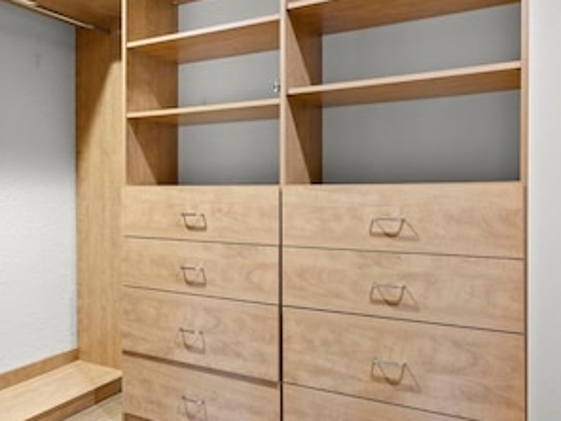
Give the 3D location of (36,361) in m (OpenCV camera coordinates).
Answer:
(-1.34, 0.82, 2.78)

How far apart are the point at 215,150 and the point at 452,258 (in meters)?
1.31

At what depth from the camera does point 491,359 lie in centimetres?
176

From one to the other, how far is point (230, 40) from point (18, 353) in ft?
6.40

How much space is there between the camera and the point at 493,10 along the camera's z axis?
2109mm

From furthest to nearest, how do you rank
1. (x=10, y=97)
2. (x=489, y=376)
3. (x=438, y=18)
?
(x=10, y=97) > (x=438, y=18) > (x=489, y=376)

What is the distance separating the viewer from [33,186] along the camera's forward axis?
275 centimetres

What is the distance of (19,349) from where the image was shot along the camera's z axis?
269 centimetres

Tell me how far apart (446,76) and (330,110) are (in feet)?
2.04

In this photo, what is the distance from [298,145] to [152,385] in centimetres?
125

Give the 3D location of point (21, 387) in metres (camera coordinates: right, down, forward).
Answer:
(-1.35, 0.91, 2.63)

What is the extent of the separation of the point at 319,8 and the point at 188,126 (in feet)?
3.16

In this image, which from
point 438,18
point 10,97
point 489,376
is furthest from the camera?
point 10,97

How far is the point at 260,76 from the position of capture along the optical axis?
99.9 inches

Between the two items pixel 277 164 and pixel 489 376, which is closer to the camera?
pixel 489 376

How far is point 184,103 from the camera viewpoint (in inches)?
106

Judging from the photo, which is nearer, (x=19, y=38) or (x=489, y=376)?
(x=489, y=376)

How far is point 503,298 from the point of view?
1.74m

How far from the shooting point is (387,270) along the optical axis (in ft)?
6.14

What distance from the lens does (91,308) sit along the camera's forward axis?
300 centimetres

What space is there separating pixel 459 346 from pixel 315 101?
1071 millimetres

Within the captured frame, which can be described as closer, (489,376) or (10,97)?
(489,376)

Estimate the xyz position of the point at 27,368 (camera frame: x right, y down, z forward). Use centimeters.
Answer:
(-136, 84, 272)
